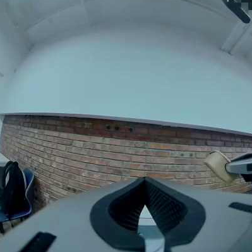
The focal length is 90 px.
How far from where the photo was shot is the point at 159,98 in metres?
0.70

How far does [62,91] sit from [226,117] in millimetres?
1557

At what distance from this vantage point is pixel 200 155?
25.53 inches

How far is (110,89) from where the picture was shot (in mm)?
767

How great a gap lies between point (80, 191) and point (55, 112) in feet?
2.38

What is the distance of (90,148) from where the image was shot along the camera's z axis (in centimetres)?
79.6

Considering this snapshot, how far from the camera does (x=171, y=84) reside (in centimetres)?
72.0

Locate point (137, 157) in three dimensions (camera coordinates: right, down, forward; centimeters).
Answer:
(8.7, 25.1, 72.5)

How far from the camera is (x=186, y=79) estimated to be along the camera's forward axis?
0.72m

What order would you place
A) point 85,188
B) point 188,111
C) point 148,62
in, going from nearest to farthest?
1. point 188,111
2. point 85,188
3. point 148,62

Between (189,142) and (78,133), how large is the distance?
3.238 ft

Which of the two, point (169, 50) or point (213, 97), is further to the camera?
point (169, 50)

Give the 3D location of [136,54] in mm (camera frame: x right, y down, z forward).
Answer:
(81, -732, 856)

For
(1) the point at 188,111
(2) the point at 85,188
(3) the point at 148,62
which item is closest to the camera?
(1) the point at 188,111

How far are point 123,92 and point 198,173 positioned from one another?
0.93 metres

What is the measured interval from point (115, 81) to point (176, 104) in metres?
0.53

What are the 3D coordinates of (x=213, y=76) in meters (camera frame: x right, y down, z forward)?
(0.918, -0.569, 0.711)

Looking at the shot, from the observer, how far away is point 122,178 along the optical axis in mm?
693

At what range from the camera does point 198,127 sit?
62.9 cm

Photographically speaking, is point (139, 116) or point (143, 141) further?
point (143, 141)

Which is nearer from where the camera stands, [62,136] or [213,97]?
[213,97]

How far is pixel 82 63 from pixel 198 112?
4.010 feet

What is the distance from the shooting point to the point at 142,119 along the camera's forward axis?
26.41 inches
